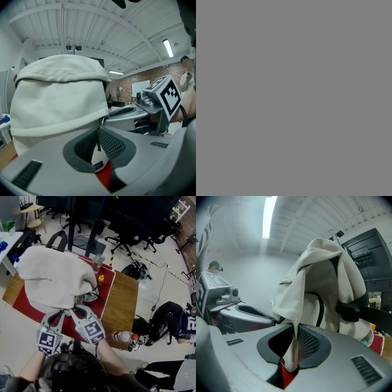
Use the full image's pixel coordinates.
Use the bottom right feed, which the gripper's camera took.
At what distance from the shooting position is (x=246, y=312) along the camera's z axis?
9.0 centimetres

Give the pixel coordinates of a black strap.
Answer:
(365, 310)

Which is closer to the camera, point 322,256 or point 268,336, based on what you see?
point 268,336

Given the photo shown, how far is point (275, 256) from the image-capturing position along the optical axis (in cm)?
217.3

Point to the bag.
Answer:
[327,284]

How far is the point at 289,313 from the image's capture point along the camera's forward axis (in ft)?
0.338

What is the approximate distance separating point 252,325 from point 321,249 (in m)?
0.193

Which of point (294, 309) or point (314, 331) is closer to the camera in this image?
point (314, 331)

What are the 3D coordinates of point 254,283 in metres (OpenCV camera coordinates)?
(-1.492, -0.388, 1.908)

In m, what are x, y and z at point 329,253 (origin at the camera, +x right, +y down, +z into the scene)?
(0.071, -0.081, 0.090)

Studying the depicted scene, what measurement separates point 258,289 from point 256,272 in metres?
0.685

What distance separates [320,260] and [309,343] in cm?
14.2

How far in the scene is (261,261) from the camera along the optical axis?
1.975 metres

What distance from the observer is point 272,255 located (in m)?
2.132

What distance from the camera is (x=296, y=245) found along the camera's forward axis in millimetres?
2142

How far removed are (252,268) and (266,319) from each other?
8.430ft

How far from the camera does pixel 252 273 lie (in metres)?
1.875

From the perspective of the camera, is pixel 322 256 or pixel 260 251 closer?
pixel 322 256

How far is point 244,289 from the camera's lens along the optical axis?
176.8cm
